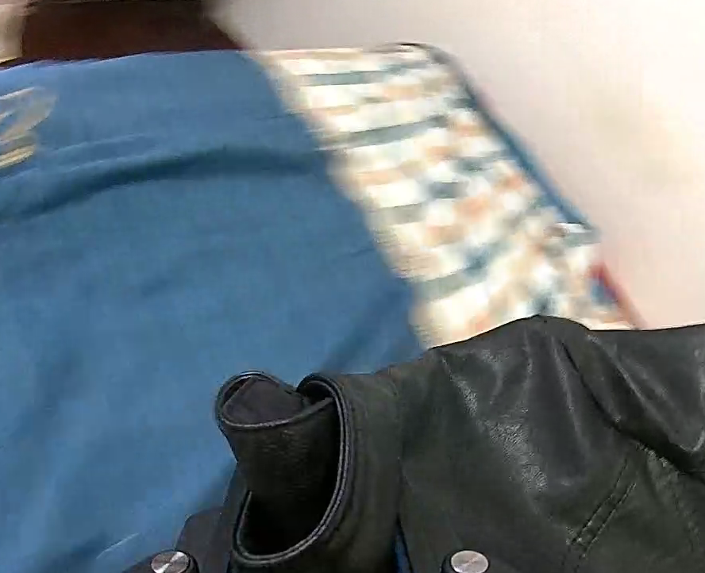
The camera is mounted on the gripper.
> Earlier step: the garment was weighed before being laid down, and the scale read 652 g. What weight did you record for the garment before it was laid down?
The scale read 652 g.
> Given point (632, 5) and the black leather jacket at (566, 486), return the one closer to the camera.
From the camera's viewpoint, the closer of point (632, 5) and the black leather jacket at (566, 486) is the black leather jacket at (566, 486).
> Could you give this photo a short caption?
A black leather jacket lies on a blue cloth beside a pale wall.
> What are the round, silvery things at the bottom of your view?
Metal snap buttons
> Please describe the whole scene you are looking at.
A dark jacket with a shiny finish and round metal snaps is in the foreground, lying on a large blue cloth. Beyond the blue cloth is a patterned fabric in cream, orange and blue-green, with a pale wall to the right. The background is blurry, and something dark brown shows at the top left.
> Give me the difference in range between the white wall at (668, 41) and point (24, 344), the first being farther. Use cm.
The white wall at (668, 41) sits deeper in the scene than point (24, 344), by 47.0 cm.
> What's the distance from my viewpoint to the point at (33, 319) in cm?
The distance between the lens and the point at (33, 319) is 36.4 cm.
